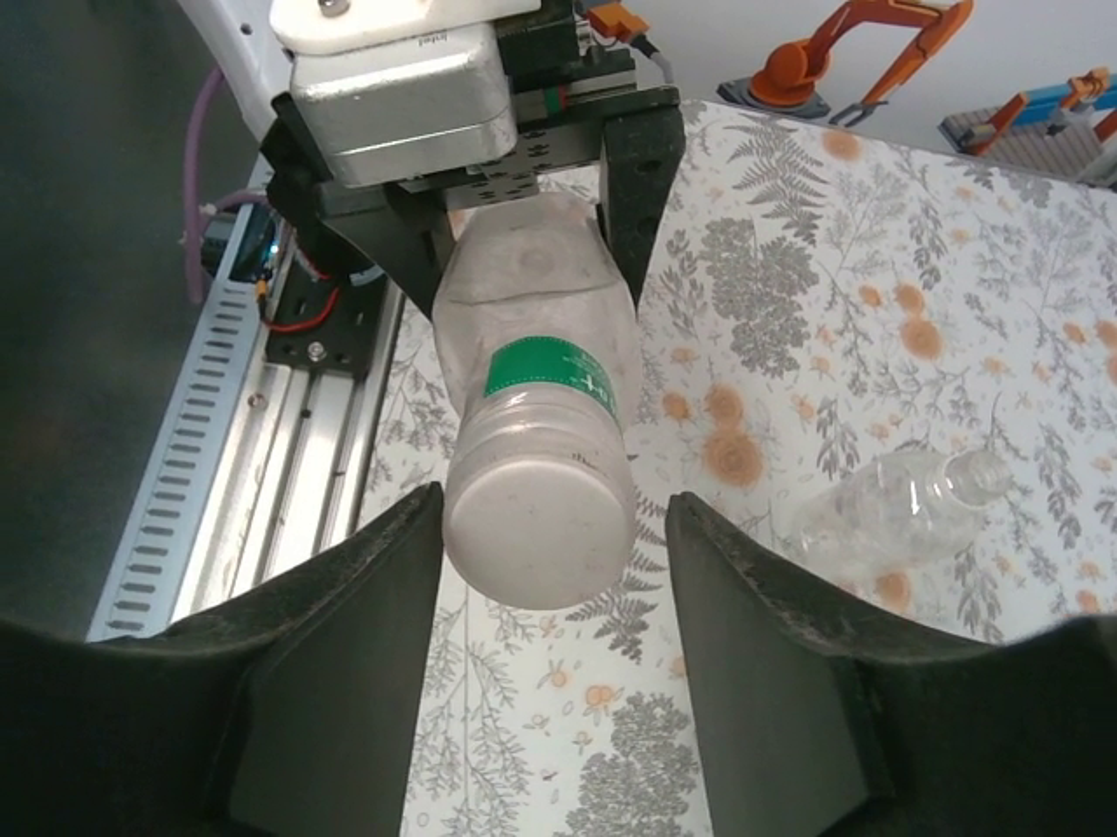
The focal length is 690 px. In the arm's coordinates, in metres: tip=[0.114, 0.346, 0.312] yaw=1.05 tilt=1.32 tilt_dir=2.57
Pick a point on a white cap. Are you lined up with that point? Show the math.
White cap: at (538, 523)
Going straight down, the gripper lands at: (553, 503)
Offset right in the picture ≈ -0.006 m
Offset up in the picture ≈ -0.008 m
Picture right, in the arm's axes = (cos(yaw), sin(yaw)) = (cos(1.05), sin(1.05)) = (0.498, 0.867)
Picture up, in the arm's axes = (-sin(yaw), cos(yaw)) = (-0.867, 0.498)
Move = offset right × picture right + offset up × picture up = -0.006 × (0.498, 0.867) + (-0.008) × (-0.867, 0.498) = (0.004, -0.009) m
Goal = tip + move = (0.114, 0.346) + (0.004, -0.009) = (0.118, 0.337) m
Distance to move = √(0.004² + (-0.009)²) = 0.010 m
Lined up (within 0.02 m)? 0.010 < 0.02, so yes
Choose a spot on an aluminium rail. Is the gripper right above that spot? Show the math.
Aluminium rail: at (262, 471)
Going straight down, the gripper lands at: (553, 503)
Offset right in the picture ≈ -0.137 m
Offset up in the picture ≈ 0.110 m
Picture right, in the arm's axes = (cos(yaw), sin(yaw)) = (cos(1.05), sin(1.05)) = (0.498, 0.867)
Picture up, in the arm's axes = (-sin(yaw), cos(yaw)) = (-0.867, 0.498)
Move = offset right × picture right + offset up × picture up = -0.137 × (0.498, 0.867) + 0.110 × (-0.867, 0.498) = (-0.164, -0.064) m
Goal = tip + move = (0.114, 0.346) + (-0.164, -0.064) = (-0.050, 0.282) m
Distance to move = √((-0.164)² + (-0.064)²) = 0.176 m
Lined up (within 0.02 m)? 0.176 ≥ 0.02, so no
